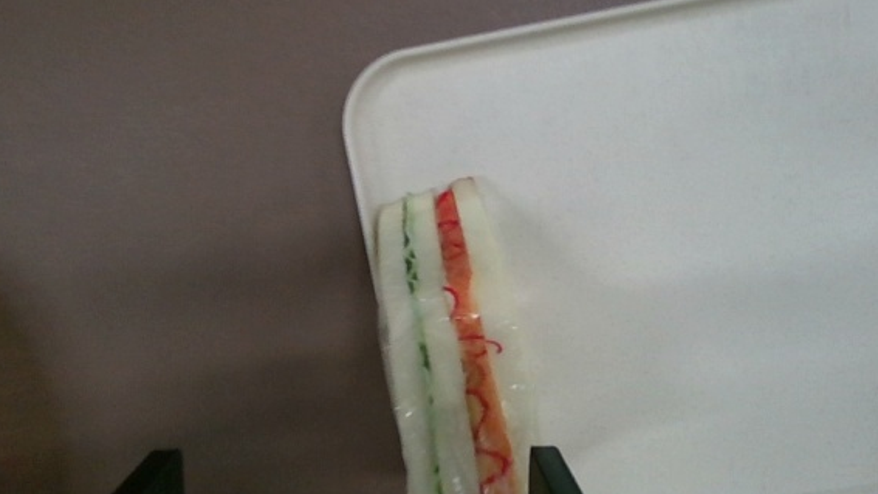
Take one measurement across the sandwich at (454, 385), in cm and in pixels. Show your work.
Physical size ≈ 5.0 cm
Edge pixels: (392, 395), (525, 375)
Apparent size = √((525 - 392)² + (395 - 375)²) = 134 px
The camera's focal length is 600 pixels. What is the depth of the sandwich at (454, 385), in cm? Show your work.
Depth = focal length · physical size / apparent size = 600 · 5.0 / 134 = 22.4 cm
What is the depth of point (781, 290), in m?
0.282
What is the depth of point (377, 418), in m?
0.303
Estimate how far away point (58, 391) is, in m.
0.310
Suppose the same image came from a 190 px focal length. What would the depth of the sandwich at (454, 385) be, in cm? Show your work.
Depth = focal length · physical size / apparent size = 190 · 5.0 / 134 = 7.1 cm
